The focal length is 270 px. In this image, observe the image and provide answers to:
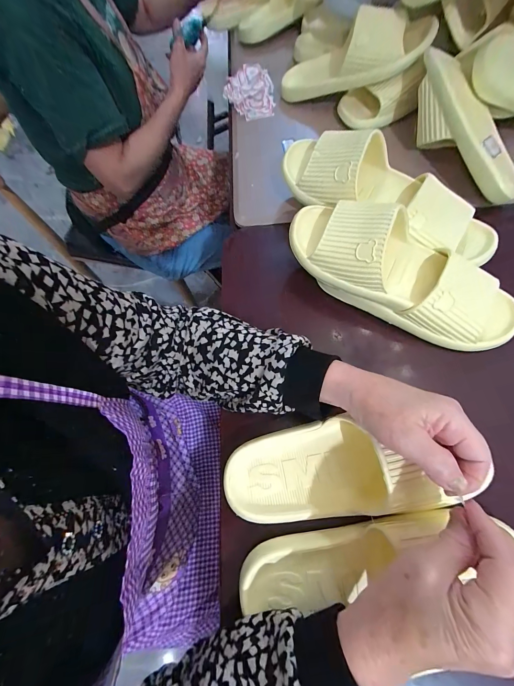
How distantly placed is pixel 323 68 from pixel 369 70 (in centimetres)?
9.2

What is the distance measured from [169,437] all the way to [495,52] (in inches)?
30.94

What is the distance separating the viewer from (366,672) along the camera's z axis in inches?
7.22

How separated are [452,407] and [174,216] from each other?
76.7 cm

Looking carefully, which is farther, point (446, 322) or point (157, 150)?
point (157, 150)

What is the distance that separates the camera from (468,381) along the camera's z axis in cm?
34.3

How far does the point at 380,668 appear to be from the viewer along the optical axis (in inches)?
7.17

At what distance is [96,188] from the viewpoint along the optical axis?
619 mm

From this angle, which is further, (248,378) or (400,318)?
(400,318)

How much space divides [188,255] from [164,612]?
2.516ft

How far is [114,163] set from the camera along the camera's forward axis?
1.794 ft

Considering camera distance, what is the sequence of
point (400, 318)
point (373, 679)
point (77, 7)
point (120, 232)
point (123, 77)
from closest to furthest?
point (373, 679), point (400, 318), point (77, 7), point (123, 77), point (120, 232)

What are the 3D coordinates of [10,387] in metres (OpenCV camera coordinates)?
(-0.146, 0.027, 0.163)

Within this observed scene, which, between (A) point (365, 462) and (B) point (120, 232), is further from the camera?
(B) point (120, 232)

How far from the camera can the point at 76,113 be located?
0.509 m

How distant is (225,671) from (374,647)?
0.408ft

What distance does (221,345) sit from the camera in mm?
301

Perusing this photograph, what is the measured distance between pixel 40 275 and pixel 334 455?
314 mm

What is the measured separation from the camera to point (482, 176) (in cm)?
41.7

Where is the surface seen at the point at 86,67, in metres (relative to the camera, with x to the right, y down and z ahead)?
(-0.283, -0.458, 0.456)

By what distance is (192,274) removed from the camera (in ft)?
2.841

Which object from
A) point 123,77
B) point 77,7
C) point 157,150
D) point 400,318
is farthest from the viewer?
point 157,150

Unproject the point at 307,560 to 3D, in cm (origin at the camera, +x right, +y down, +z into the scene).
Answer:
(4.9, 21.3, 26.9)
